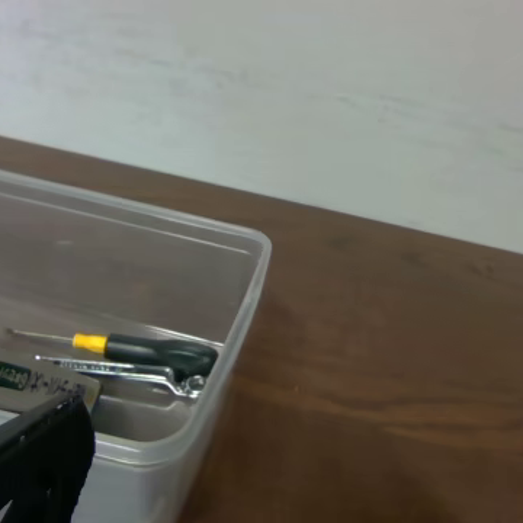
(1) Need the left-right offset of the container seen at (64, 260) wrt the fingertips.
Solution: 17.8 cm left.
(2) how much further does the gripper need to advance to be level with the screwdriver
Solution: 19.4 cm.
(3) What direction, left or right, puts the gripper in line with the screwdriver?
Solution: Left.
